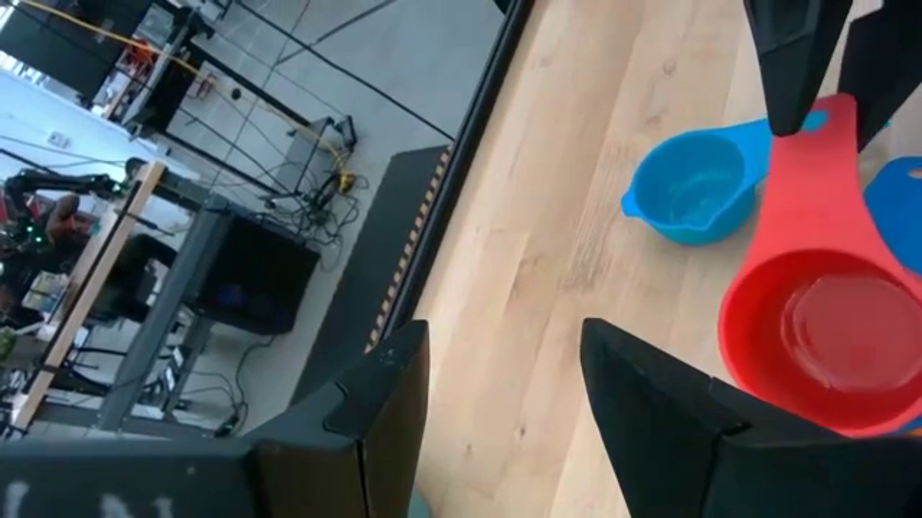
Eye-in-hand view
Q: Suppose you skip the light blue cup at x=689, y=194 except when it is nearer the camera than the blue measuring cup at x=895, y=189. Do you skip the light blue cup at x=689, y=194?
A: yes
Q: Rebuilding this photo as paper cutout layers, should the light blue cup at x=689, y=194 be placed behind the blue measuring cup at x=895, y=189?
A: yes
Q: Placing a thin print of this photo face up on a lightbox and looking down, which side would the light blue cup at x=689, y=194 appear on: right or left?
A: right
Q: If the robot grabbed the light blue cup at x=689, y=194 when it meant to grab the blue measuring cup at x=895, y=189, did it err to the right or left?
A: left
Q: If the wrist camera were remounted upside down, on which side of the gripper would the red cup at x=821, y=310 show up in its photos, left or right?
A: left
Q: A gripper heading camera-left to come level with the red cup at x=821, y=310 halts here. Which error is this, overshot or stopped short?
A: overshot
